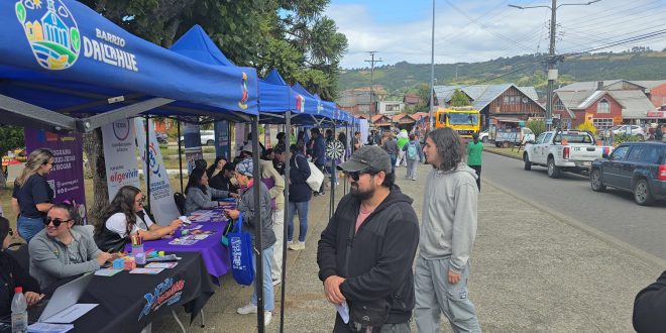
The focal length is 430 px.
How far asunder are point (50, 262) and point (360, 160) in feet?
9.17

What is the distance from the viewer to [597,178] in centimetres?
1330

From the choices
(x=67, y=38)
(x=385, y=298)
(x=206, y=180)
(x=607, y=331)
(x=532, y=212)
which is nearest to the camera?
(x=67, y=38)

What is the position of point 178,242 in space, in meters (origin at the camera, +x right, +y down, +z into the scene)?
(-1.64, 0.80, 4.59)

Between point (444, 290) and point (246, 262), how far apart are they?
74.0 inches

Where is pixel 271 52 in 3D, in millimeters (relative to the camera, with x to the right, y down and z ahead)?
(-2201, -4093, 15672)

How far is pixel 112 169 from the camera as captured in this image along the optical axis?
6219 millimetres

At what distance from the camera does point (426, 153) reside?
3309mm

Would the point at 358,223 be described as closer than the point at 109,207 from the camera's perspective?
Yes

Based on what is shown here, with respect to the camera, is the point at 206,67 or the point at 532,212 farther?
the point at 532,212

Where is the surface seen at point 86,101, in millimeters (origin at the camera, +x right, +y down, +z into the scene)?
(-1991, -525, 3508)

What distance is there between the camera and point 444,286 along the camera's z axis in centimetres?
317

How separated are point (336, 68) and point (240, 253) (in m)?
20.3

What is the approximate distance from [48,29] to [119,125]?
521 centimetres

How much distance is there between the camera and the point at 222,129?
11.4 meters

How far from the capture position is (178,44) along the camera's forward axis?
450 cm

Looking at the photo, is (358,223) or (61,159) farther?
(61,159)

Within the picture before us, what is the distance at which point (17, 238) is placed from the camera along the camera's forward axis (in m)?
7.44

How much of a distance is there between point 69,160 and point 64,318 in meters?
3.91

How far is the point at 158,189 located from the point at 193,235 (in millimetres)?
2448

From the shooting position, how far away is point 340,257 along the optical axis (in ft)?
7.89

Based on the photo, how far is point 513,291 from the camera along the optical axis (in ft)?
17.4

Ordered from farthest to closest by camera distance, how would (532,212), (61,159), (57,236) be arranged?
(532,212) → (61,159) → (57,236)
